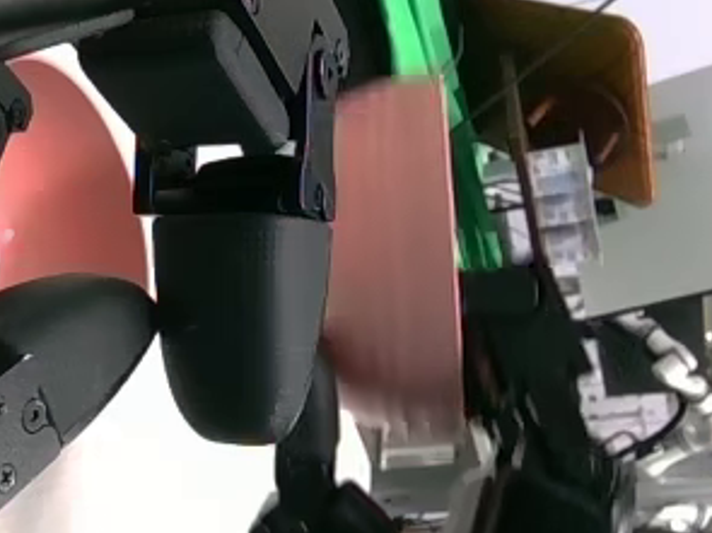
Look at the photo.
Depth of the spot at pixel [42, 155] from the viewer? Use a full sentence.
Seen from the camera, the spot at pixel [42, 155] lies at a depth of 0.38 meters.
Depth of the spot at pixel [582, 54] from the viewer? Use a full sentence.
Seen from the camera, the spot at pixel [582, 54] lies at a depth of 1.18 meters.
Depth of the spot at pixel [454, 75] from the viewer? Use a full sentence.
Seen from the camera, the spot at pixel [454, 75] lies at a depth of 1.25 meters.
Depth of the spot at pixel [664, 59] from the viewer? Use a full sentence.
Seen from the camera, the spot at pixel [664, 59] lies at a depth of 2.42 meters.
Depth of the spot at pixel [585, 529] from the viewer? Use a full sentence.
Seen from the camera, the spot at pixel [585, 529] lies at a depth of 0.26 meters.
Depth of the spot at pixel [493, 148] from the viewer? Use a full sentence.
Seen from the camera, the spot at pixel [493, 148] lies at a depth of 1.28 meters.
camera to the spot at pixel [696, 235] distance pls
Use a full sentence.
The spot at pixel [696, 235] has a depth from the camera of 1.62 meters.
